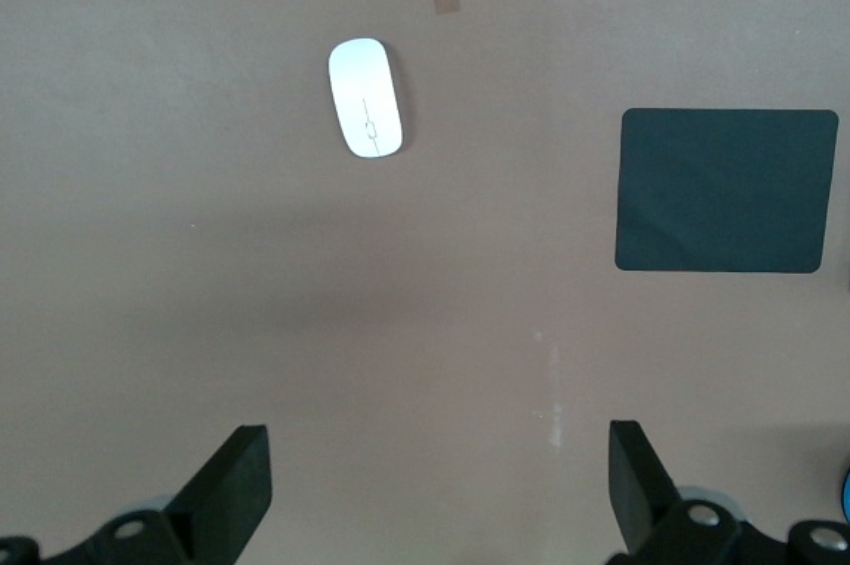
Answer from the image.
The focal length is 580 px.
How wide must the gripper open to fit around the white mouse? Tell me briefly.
5.7 cm, roughly.
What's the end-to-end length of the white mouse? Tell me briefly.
Probably 11.1 cm.
